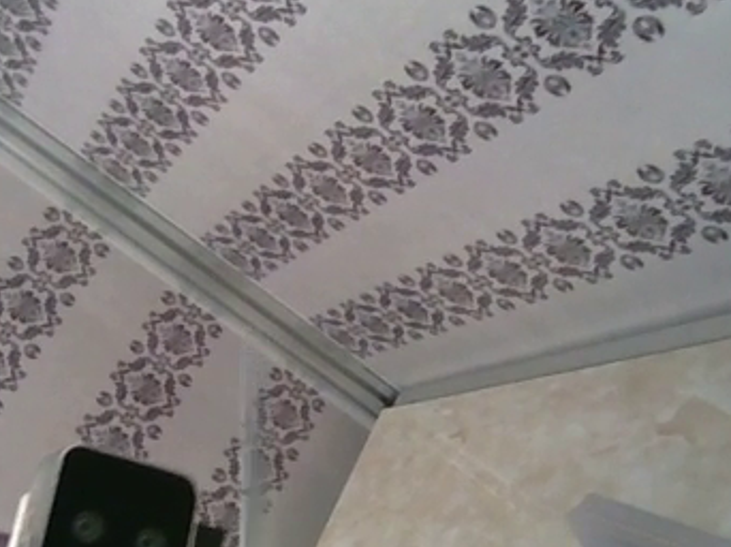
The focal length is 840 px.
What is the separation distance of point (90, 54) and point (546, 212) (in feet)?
1.159

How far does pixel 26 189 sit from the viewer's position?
753mm

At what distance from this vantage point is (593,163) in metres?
0.520

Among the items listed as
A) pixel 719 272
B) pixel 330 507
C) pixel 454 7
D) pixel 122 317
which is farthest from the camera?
pixel 330 507

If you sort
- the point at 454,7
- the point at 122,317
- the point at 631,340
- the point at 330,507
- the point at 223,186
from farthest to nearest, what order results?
the point at 330,507 > the point at 122,317 > the point at 223,186 > the point at 631,340 > the point at 454,7

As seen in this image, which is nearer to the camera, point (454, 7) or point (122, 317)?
point (454, 7)

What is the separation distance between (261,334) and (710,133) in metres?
0.474

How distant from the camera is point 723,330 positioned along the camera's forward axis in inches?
20.84

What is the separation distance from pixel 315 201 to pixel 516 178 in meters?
0.175

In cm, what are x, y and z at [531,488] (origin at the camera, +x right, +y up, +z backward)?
(11.0, -14.4, -57.1)

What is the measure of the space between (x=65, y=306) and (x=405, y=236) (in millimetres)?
320

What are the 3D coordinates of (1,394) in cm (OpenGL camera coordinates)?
(-31.8, -10.4, -69.3)

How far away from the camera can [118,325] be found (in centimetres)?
76.7

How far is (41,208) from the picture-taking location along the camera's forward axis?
755 mm

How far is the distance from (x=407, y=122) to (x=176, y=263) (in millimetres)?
327

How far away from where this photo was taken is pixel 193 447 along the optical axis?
0.776m

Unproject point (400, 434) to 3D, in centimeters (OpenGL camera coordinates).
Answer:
(3.1, -14.6, -76.2)

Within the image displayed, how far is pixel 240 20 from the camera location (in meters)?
0.544

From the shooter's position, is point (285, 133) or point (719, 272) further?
point (285, 133)

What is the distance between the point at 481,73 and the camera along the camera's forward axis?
0.500 m

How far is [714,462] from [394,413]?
1.219ft

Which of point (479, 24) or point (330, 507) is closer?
point (479, 24)

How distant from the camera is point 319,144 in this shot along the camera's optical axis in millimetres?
610
